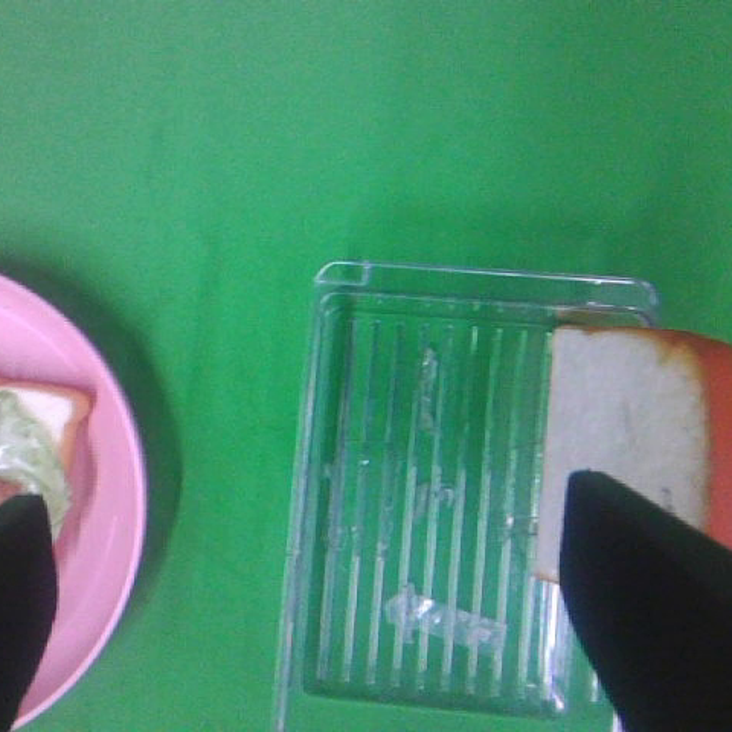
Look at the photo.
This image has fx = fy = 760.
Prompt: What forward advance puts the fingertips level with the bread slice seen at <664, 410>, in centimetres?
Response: Around 10.8 centimetres.

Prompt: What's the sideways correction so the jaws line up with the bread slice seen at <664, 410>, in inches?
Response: Right: 4.5 inches.

